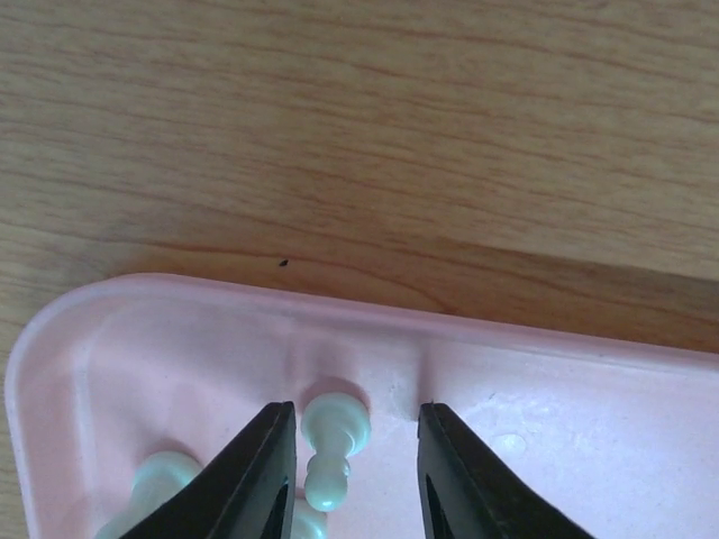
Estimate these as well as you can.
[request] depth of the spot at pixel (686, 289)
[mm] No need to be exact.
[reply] roughly 88 millimeters
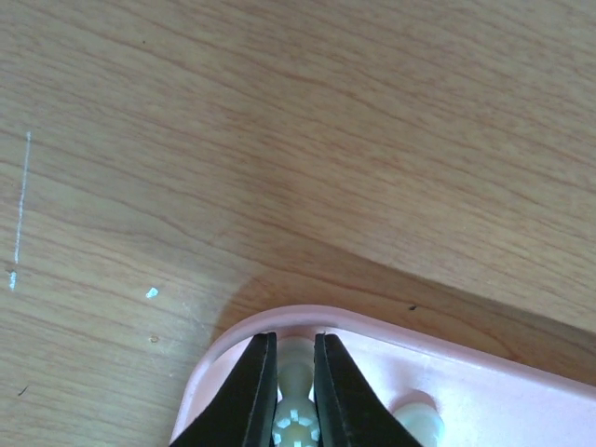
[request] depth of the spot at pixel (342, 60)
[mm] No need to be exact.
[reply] roughly 85 millimeters
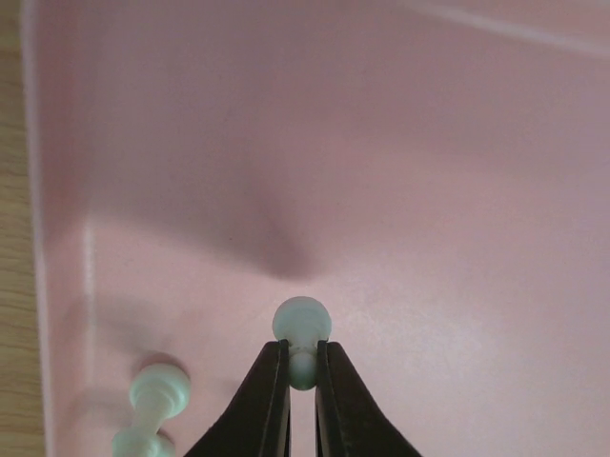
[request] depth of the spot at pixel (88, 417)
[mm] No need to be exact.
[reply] roughly 132 millimeters
